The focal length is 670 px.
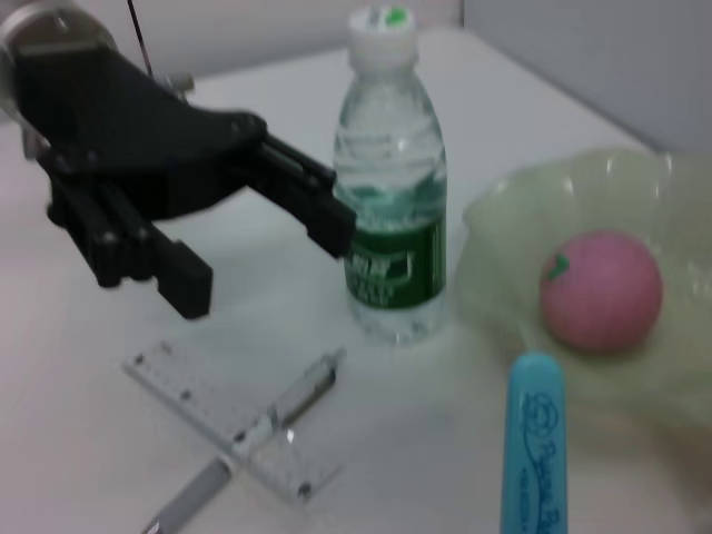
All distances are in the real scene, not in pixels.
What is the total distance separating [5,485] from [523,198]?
12.96 inches

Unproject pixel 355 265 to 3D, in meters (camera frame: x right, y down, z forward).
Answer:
(-0.004, -0.002, 0.369)

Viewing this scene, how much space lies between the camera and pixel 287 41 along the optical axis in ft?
2.490

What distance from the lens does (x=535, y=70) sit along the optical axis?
0.670 metres

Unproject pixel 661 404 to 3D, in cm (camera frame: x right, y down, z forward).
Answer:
(15.0, 6.9, 34.4)

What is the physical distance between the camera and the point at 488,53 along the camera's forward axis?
2.356ft

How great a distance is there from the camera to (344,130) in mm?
334

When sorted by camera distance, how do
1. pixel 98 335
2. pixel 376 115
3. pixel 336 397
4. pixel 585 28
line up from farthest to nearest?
pixel 585 28 > pixel 98 335 > pixel 336 397 > pixel 376 115

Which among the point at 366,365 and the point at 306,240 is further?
the point at 306,240

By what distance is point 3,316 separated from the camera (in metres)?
0.440

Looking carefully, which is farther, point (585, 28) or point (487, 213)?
point (585, 28)

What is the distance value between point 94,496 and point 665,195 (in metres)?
0.372

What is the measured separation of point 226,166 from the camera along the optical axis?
0.896 feet

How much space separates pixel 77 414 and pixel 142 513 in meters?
0.081

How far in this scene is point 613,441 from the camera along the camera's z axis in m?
0.336

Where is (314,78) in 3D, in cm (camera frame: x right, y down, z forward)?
(-5.1, -19.7, 70.0)

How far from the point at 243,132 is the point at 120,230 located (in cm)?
6.9

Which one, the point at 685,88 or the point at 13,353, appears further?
the point at 685,88

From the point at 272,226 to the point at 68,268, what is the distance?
144 mm

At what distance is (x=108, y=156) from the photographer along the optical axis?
248 mm

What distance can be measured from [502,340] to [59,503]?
0.811 ft

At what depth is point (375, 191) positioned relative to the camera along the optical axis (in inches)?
13.19

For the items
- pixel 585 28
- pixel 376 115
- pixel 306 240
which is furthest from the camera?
pixel 585 28
